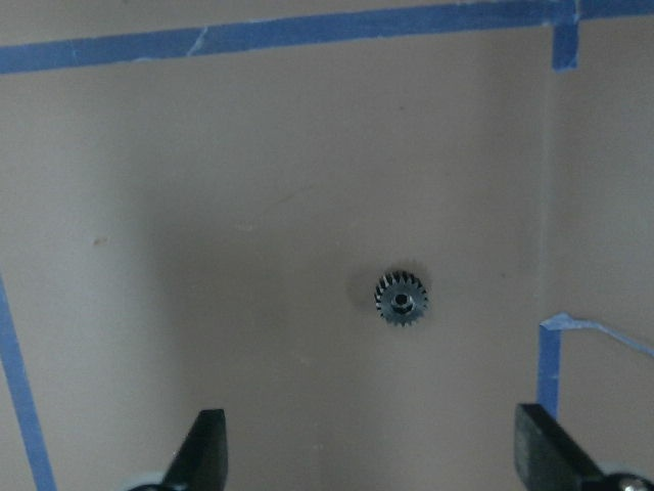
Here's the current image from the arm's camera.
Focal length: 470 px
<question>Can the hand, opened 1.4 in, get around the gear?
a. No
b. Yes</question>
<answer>b. Yes</answer>
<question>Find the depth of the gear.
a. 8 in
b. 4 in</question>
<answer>a. 8 in</answer>
